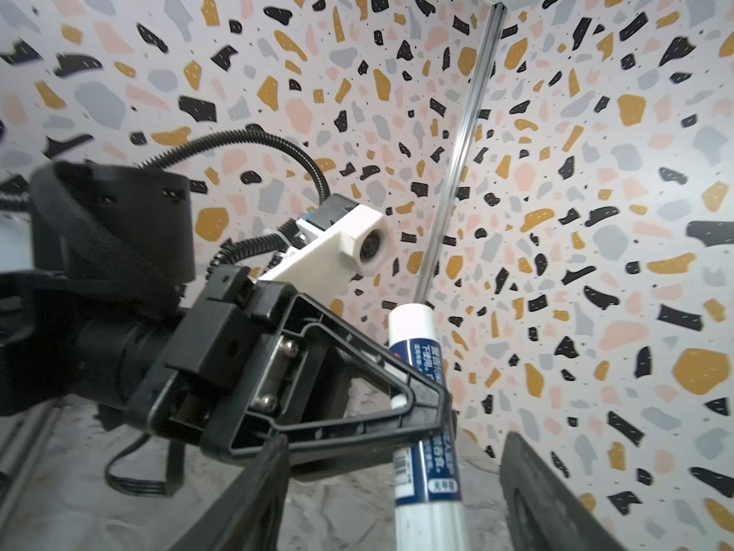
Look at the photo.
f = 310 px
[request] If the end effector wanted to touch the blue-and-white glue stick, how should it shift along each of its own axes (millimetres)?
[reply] To bring the fingertips to the blue-and-white glue stick, the gripper must move 12 mm to the right, 25 mm down and 3 mm back.
